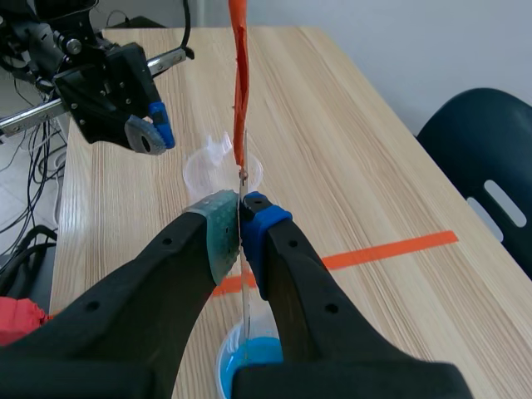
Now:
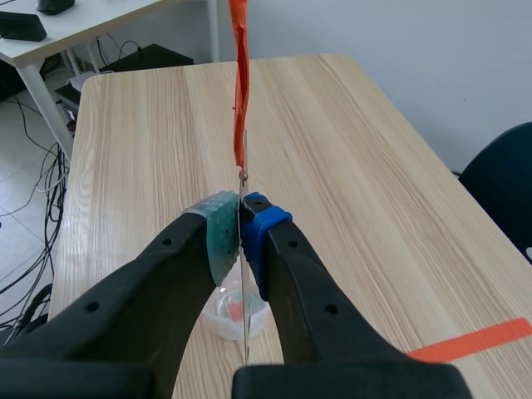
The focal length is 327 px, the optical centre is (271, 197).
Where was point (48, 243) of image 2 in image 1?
[31, 203]
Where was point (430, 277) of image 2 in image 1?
[381, 200]
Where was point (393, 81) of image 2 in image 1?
[365, 60]
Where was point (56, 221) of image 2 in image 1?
[39, 183]
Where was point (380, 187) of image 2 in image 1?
[345, 134]
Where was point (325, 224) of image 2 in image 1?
[297, 159]
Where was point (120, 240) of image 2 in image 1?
[121, 163]
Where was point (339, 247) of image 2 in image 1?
[308, 175]
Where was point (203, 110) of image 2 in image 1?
[192, 66]
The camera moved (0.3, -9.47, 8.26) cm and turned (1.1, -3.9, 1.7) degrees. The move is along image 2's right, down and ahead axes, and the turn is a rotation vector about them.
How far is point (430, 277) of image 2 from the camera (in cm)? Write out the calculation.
Match in image 1: (381, 200)
Lens distortion: small
Without the rotation = (381, 200) rotated by (-1.1, 3.9, -1.7) degrees = (407, 203)
Parallax in y = 203 - 277 = -74 px
Pixels from centre = 203 - 197 = 6 px
Depth = (focal length × move down - pixels from centre × move ahead) / parallax = (327 × (-9.47) - 6 × 8.26) / (-74) = (-3096.69 - 49.56) / (-74) = -3146.25 / (-74) = 42.5 cm
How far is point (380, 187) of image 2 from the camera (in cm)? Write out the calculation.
Match in image 1: (345, 134)
Lens distortion: small
Without the rotation = (345, 134) rotated by (-1.1, 3.9, -1.7) degrees = (367, 137)
Parallax in y = 137 - 187 = -50 px
Pixels from centre = 137 - 197 = -60 px
Depth = (focal length × move down - pixels from centre × move ahead) / parallax = (327 × (-9.47) - (-60) × 8.26) / (-50) = (-3096.69 - (-495.6)) / (-50) = -2601.09 / (-50) = 52.0 cm
